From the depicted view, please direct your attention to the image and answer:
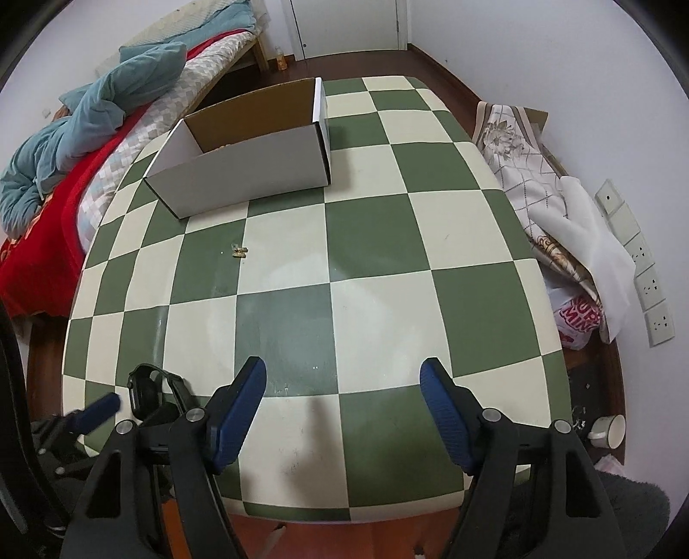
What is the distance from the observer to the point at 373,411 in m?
0.157

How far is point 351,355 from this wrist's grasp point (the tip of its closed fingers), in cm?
4.5

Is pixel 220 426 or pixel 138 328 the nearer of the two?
pixel 220 426

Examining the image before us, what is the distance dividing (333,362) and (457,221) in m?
0.153

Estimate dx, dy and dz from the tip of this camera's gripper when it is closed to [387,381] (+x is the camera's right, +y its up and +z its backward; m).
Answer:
(0.028, -0.021, -0.034)

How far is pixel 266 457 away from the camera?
0.492 ft

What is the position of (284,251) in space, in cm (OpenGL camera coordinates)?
(-4.8, 3.3, -21.2)

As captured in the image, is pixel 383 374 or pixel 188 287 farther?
pixel 188 287

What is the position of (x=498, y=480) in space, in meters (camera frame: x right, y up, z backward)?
(0.035, -0.043, -0.041)

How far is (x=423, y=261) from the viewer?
194 mm

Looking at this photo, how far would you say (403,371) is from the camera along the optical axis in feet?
0.541

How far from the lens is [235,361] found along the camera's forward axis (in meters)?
0.180

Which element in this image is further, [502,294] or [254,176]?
[254,176]

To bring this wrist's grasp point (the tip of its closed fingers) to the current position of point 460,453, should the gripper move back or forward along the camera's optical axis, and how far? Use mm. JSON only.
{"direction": "back", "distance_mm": 70}

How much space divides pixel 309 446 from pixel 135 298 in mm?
227

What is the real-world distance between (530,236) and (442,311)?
0.467m

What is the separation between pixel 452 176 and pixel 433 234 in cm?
7.8

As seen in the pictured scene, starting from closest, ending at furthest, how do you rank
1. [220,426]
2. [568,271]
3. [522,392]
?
[220,426] → [522,392] → [568,271]

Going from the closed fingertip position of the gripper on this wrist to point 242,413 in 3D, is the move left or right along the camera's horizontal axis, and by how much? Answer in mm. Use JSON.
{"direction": "left", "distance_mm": 35}

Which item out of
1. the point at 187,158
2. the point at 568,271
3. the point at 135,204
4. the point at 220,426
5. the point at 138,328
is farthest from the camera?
the point at 568,271

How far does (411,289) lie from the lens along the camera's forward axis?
18.7 centimetres

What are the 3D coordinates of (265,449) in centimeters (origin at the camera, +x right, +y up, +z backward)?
(-5.3, -10.7, -15.2)

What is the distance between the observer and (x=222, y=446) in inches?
2.39

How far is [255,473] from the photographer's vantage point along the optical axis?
14.5cm

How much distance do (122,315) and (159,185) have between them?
142mm

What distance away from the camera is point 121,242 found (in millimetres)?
258

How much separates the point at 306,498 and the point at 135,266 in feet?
0.943
